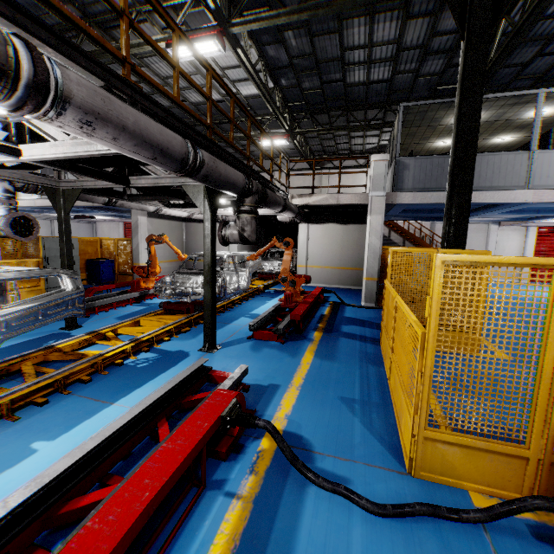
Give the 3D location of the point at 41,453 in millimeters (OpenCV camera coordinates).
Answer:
(-2515, 1885, 2965)

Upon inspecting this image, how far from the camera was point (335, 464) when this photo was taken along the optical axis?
9.61 ft

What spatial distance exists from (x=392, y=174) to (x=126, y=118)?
32.0ft

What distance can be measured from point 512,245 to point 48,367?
980 inches

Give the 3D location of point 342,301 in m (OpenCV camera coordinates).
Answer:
(2.44, 0.92, 10.34)

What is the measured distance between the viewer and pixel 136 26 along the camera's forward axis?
11.5 ft

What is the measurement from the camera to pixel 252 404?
3.95 meters

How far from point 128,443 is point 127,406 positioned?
107cm

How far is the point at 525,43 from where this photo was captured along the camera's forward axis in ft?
30.7

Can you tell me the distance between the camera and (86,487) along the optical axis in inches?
96.6

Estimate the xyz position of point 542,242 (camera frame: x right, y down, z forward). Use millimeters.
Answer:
(17779, -2291, 18562)

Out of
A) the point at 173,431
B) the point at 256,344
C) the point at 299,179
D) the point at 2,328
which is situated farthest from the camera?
the point at 299,179

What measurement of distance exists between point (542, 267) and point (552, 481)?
6.35 ft

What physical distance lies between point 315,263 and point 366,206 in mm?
3919

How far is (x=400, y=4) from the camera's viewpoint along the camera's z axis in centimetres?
799

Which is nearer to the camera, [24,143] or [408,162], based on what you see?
[24,143]

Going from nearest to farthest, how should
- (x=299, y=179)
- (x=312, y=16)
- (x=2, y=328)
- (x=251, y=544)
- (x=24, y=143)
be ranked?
(x=251, y=544)
(x=2, y=328)
(x=24, y=143)
(x=312, y=16)
(x=299, y=179)

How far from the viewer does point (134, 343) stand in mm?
5531

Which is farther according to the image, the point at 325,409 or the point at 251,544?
the point at 325,409

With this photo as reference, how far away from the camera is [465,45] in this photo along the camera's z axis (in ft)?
20.0

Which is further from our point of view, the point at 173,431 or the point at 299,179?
the point at 299,179

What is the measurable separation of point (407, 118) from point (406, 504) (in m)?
12.1

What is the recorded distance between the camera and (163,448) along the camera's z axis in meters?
2.27
